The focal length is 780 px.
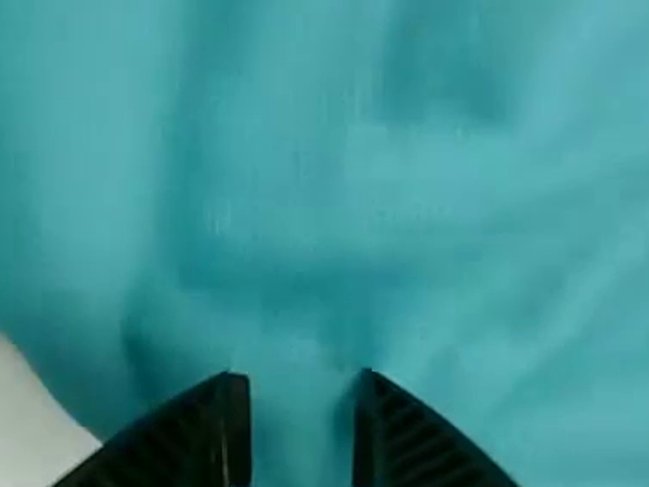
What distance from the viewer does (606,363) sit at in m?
0.158

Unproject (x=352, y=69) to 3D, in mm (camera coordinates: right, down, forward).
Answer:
(5, -30, 139)

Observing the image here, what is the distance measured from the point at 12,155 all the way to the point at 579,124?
0.101m

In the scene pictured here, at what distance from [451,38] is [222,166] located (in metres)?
0.046

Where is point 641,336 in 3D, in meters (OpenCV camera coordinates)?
(0.063, 0.019, 0.158)

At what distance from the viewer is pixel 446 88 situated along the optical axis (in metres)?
0.141

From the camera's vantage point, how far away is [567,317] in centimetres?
15.4

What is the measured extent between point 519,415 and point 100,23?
10.8 centimetres

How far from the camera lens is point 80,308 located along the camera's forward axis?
138 mm

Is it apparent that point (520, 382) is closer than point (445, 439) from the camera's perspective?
No

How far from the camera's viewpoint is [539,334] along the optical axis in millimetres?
154

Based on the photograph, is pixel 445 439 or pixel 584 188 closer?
pixel 445 439

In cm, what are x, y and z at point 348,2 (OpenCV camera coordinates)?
(0.4, -4.1, 13.6)

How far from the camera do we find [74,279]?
0.450ft

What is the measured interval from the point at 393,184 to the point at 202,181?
0.035m

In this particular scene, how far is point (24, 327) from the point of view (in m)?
0.141

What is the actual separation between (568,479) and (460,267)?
54 mm

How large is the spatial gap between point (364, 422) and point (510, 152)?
0.057 m

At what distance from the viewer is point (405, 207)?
144 millimetres

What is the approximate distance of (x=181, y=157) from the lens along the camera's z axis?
13.8 centimetres
